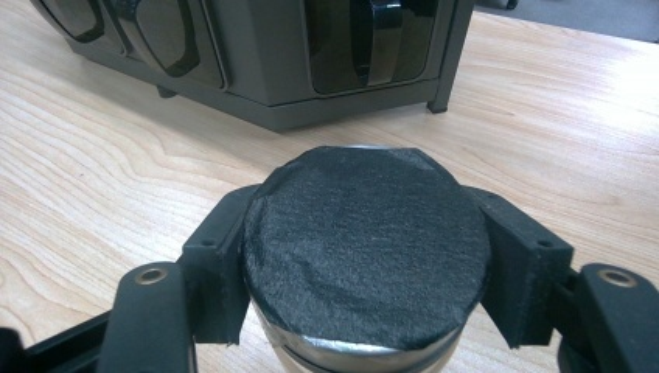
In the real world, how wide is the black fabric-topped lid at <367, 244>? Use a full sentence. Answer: A gripper closing on the black fabric-topped lid at <367, 244> needs an opening of about 54 mm.
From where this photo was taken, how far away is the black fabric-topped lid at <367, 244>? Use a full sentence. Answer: Measured from the camera, the black fabric-topped lid at <367, 244> is 74 mm away.
